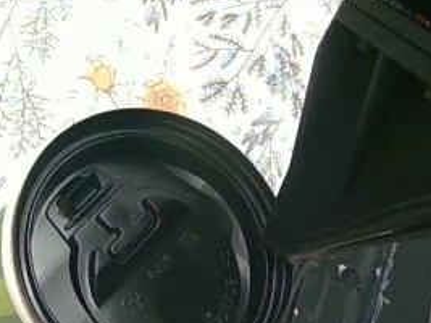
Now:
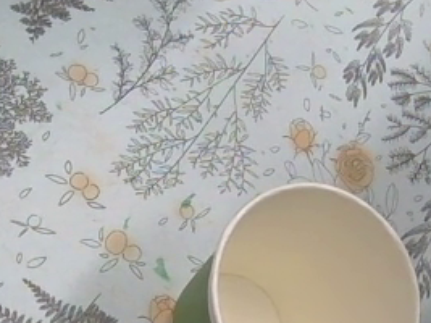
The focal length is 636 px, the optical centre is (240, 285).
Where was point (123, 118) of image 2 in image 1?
out of view
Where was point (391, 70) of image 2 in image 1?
out of view
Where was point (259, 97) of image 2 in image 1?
[42, 31]
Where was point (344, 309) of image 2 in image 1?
hidden
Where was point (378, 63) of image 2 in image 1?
out of view
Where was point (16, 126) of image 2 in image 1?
out of view
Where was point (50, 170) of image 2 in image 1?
out of view
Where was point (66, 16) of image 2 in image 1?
out of view
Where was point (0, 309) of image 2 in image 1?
out of view
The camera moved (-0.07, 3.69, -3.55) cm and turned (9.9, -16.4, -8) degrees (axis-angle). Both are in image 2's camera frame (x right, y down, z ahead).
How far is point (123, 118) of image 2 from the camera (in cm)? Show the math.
In image 1: out of view, so can't triangulate
Depth: about 34.2 cm
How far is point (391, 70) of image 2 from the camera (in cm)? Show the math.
In image 1: out of view, so can't triangulate
Depth: about 41.9 cm
